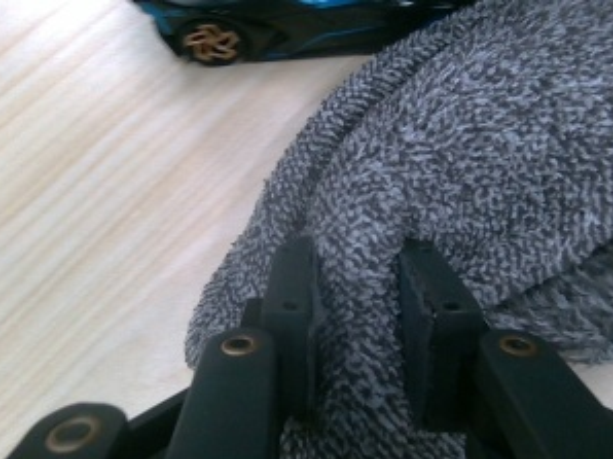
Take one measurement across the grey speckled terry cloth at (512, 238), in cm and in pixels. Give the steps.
Actual span ≈ 8.6 cm
Edges: (372, 62), (606, 357)
Span in pixels = √((606 − 372)² + (357 − 62)²) = 377 px
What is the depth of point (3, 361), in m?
0.130
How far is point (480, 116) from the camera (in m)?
0.089
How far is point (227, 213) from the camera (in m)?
0.142
